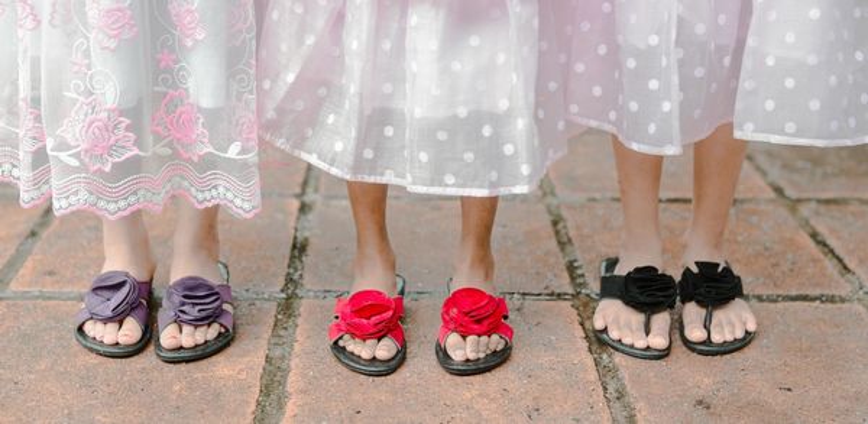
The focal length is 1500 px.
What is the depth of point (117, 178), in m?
1.269
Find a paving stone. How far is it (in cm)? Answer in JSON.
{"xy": [745, 246], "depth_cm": 156.6}
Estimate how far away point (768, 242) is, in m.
1.577
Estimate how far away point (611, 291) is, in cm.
140.4
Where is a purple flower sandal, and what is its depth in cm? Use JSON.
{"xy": [196, 313], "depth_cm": 133.4}
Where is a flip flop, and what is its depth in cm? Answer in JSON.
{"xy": [638, 298], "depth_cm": 136.6}
